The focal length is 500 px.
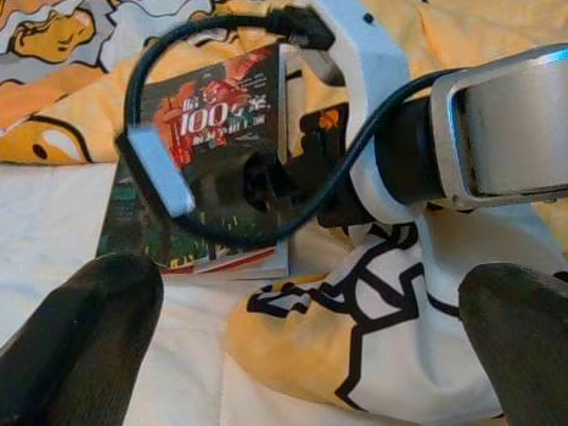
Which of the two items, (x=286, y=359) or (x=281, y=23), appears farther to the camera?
(x=286, y=359)

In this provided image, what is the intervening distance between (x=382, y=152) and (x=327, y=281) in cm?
7.9

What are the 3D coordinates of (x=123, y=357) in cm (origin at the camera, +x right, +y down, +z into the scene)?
(-2.7, 2.4, 8.1)

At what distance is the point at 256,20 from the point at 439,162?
0.319 feet

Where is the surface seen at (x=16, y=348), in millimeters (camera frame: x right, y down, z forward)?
(-35, 18, 63)

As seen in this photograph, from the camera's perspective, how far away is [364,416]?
27.0 centimetres

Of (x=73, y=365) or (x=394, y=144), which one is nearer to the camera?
(x=73, y=365)

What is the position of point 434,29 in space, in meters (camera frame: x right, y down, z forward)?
(0.110, -0.133, 0.370)

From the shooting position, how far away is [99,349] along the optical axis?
0.231 ft

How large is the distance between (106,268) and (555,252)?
235 mm

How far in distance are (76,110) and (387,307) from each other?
0.350 meters

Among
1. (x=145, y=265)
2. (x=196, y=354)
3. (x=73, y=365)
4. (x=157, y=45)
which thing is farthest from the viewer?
(x=196, y=354)

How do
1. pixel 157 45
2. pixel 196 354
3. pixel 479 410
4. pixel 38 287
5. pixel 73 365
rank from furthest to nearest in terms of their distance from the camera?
pixel 38 287 > pixel 196 354 > pixel 479 410 > pixel 157 45 > pixel 73 365

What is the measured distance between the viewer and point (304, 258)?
33.5cm

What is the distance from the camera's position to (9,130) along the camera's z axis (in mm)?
442

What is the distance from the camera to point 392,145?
215 millimetres

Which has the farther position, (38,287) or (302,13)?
(38,287)

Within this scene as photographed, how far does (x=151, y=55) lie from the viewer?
19.2cm

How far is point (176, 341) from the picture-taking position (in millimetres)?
305

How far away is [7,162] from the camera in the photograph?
0.452 meters

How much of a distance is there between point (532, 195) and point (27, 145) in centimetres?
41.0

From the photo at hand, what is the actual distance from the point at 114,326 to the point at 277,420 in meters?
0.219

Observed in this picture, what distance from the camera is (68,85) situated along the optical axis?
0.510 meters
